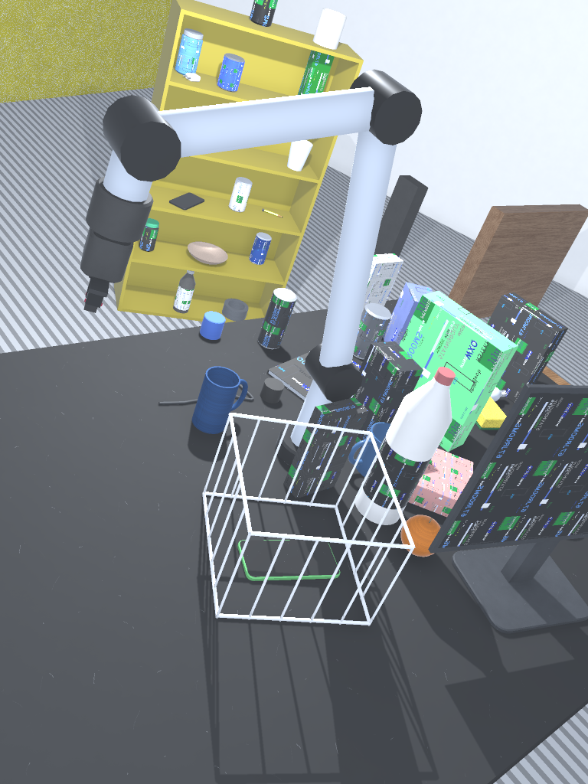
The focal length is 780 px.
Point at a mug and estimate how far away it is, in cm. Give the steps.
Pixel: (217, 399)
Edge pixels: (210, 433), (230, 369)
Span in the image = sqrt((230 - 210)^2 + (433 - 369)^2) = 67 px
Actual span: about 12.3 cm
Distance = focal length * actual span / span in the image = 780 * 12.3 / 67 = 143.2 cm
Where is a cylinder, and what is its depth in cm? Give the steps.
Pixel: (272, 390)
Edge pixels: (267, 402), (276, 379)
Span in the image = sqrt((276 - 267)^2 + (402 - 379)^2) = 25 px
Actual span: about 5.0 cm
Distance = focal length * actual span / span in the image = 780 * 5.0 / 25 = 156.0 cm
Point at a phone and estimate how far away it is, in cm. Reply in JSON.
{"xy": [287, 560], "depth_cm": 124.0}
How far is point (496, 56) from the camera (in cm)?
462.5
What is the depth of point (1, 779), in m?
0.858
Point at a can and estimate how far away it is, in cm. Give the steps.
Pixel: (370, 328)
Edge pixels: (358, 358), (380, 305)
Span in the image = sqrt((380 - 358)^2 + (358 - 305)^2) = 57 px
Actual span: about 13.4 cm
Distance = focal length * actual span / span in the image = 780 * 13.4 / 57 = 183.4 cm
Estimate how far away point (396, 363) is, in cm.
146.9
